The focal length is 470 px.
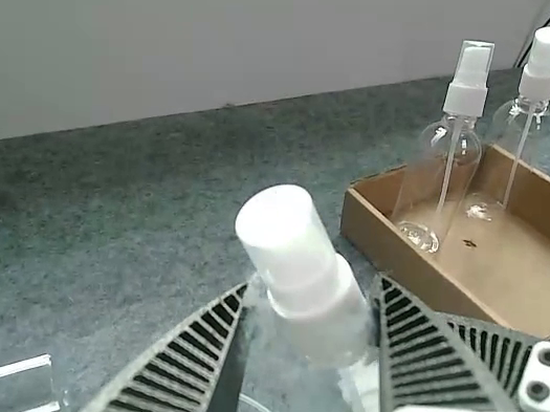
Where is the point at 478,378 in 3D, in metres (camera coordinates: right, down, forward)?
(0.037, 0.032, 0.086)

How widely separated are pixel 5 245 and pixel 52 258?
36 millimetres

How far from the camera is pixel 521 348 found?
0.454ft

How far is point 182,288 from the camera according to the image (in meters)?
0.308

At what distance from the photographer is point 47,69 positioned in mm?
408

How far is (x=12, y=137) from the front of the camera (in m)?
0.427

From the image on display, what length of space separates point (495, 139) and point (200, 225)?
0.229 metres

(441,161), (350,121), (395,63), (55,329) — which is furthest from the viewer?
(395,63)

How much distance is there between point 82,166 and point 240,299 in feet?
1.065

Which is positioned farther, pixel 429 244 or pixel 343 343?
pixel 429 244

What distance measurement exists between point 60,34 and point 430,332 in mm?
398

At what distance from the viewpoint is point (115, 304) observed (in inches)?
11.59

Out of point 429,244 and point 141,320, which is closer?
point 141,320

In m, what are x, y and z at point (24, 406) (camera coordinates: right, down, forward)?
(-0.128, 0.103, 0.240)

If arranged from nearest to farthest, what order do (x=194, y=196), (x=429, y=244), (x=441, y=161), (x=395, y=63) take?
(x=441, y=161) → (x=429, y=244) → (x=194, y=196) → (x=395, y=63)

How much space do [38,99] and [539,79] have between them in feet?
1.294

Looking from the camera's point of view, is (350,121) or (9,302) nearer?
(9,302)

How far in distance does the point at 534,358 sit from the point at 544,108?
254 millimetres

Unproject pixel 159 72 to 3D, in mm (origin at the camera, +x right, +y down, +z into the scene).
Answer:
(-108, -124, 449)

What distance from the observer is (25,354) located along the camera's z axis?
0.263 meters

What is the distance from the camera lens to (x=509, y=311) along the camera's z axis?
31.5 centimetres

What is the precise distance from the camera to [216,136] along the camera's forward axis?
1.492 feet

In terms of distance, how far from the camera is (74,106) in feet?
1.427
